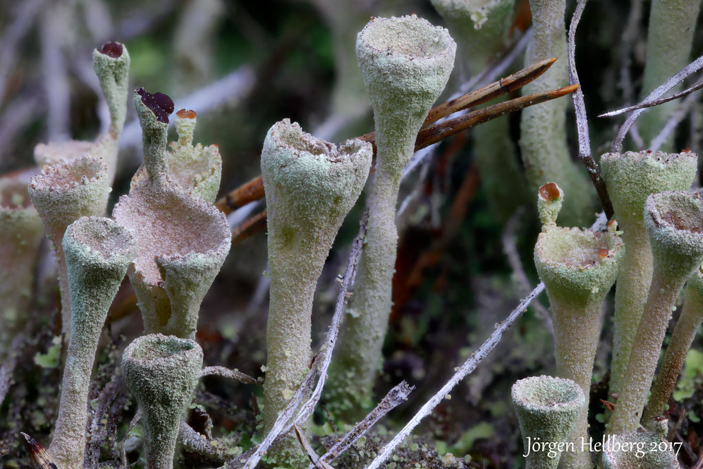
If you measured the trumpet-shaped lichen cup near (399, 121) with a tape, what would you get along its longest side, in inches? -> 1.1 in
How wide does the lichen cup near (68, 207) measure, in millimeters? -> 5 mm
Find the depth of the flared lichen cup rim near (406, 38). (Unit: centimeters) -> 6.4 cm
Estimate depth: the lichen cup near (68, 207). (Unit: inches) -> 2.4 in
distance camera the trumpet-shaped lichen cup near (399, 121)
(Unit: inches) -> 2.5 in
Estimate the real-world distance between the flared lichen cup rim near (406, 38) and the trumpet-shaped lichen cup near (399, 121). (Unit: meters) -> 0.006 m
